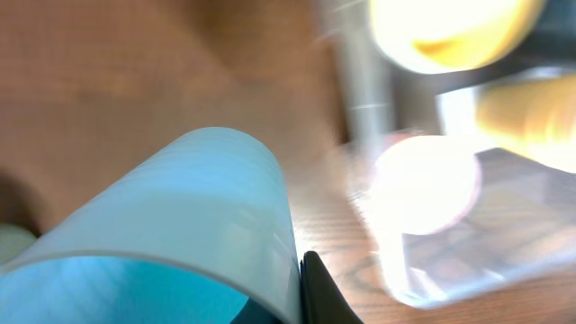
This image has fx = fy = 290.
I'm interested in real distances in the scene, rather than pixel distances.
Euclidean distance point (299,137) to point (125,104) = 16 cm
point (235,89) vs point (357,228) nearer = Point (235,89)
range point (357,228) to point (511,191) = 19 cm
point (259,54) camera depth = 26 cm
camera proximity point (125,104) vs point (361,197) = Point (125,104)
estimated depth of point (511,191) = 34 cm
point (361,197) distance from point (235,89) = 17 cm
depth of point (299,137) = 29 cm
